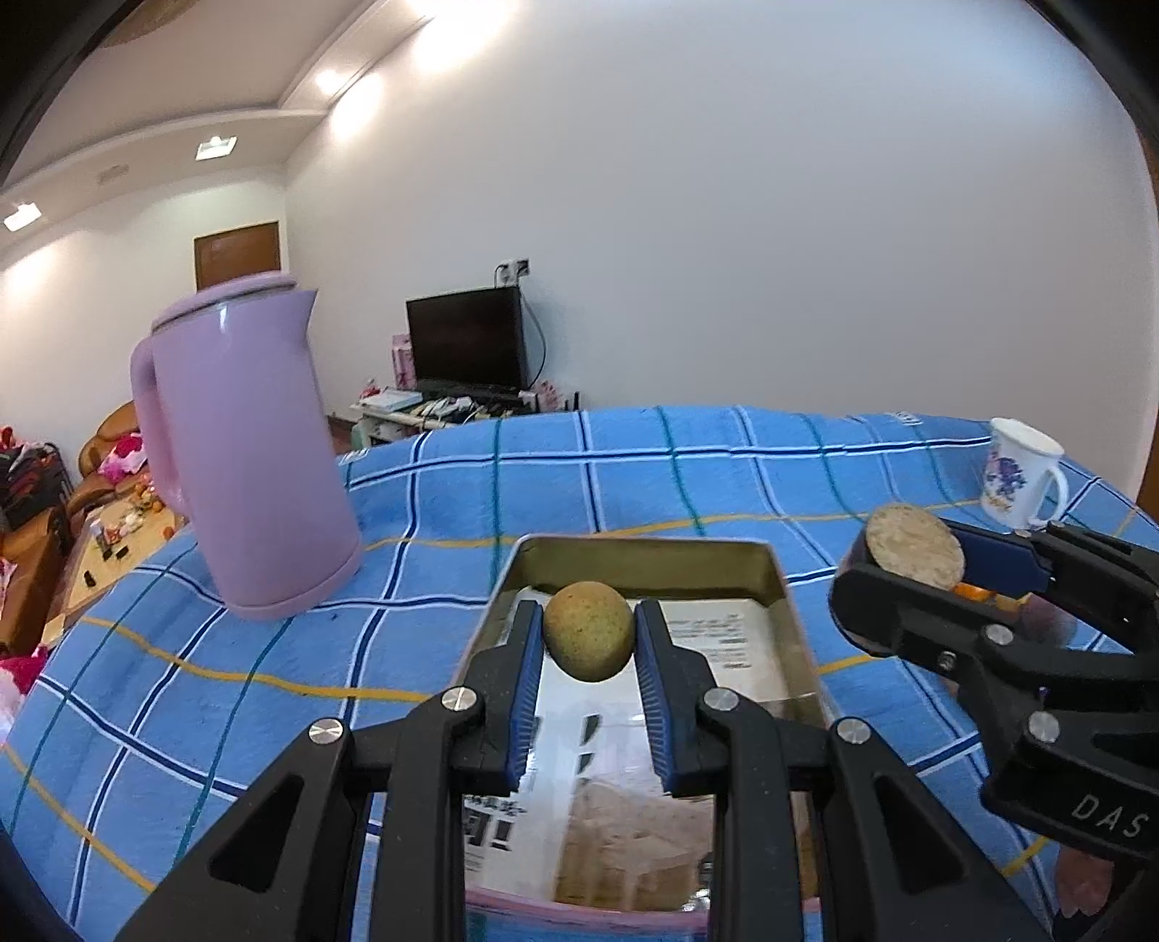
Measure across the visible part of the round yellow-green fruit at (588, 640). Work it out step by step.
Physical span ≈ 2.6 cm
Edge pixels: (588, 581), (588, 681)
Apparent span = 681 − 581 = 100 px
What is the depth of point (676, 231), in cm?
129.6
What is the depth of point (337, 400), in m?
3.201
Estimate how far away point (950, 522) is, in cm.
10.9
